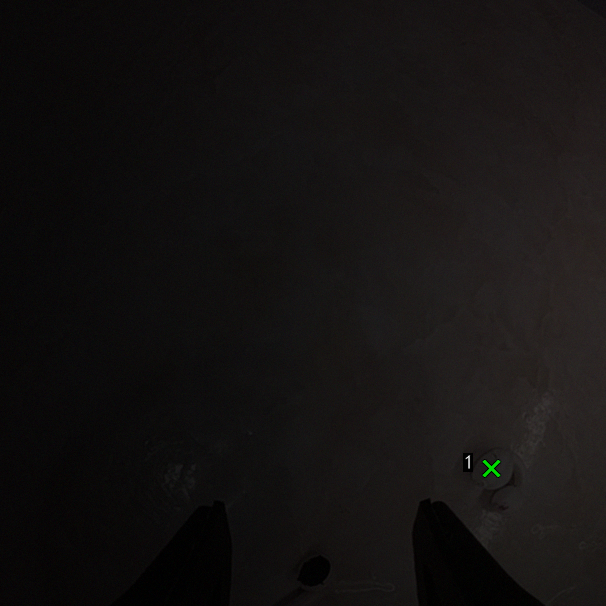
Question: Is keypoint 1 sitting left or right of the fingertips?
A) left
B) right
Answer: B

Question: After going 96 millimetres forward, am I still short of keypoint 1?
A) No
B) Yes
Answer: A

